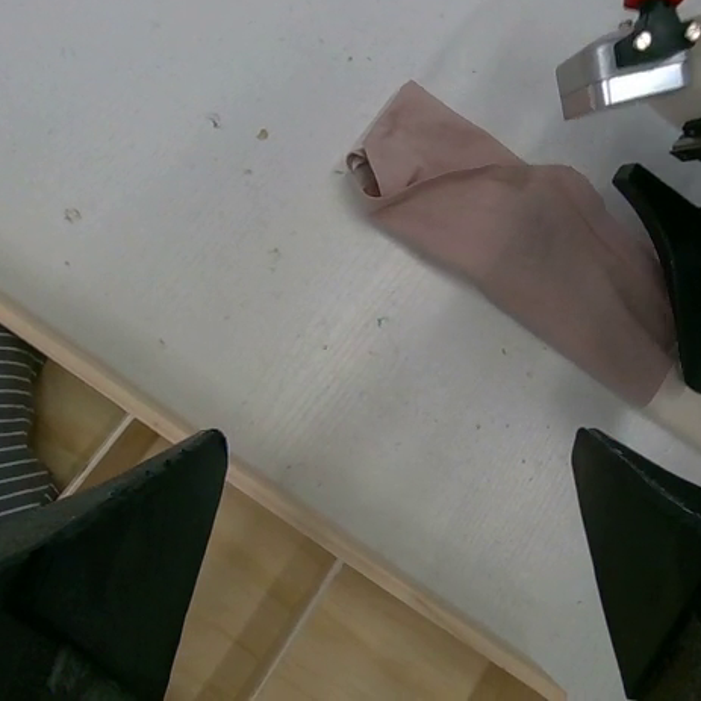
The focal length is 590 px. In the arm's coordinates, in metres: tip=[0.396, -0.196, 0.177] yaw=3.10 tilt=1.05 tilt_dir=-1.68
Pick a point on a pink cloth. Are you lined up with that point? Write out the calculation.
Pink cloth: pixel (523, 230)
Spot straight below the gripper: (375, 454)
Offset right in the picture: about 0.083 m
Offset up in the picture: about 0.129 m
Picture right, in the arm's axes = (cos(yaw), sin(yaw)) = (cos(3.10), sin(3.10)) = (-0.999, 0.042)
Picture up, in the arm's axes = (-sin(yaw), cos(yaw)) = (-0.042, -0.999)
Move = offset right * picture right + offset up * picture up = 0.083 * (-0.999, 0.042) + 0.129 * (-0.042, -0.999) = (-0.088, -0.125) m
New position = tip + move = (0.396, -0.196) + (-0.088, -0.125) = (0.308, -0.321) m
Distance to move = sqrt((-0.088)^2 + (-0.125)^2) = 0.153 m
Lined up (within 0.02 m)? 0.153 >= 0.02, so no
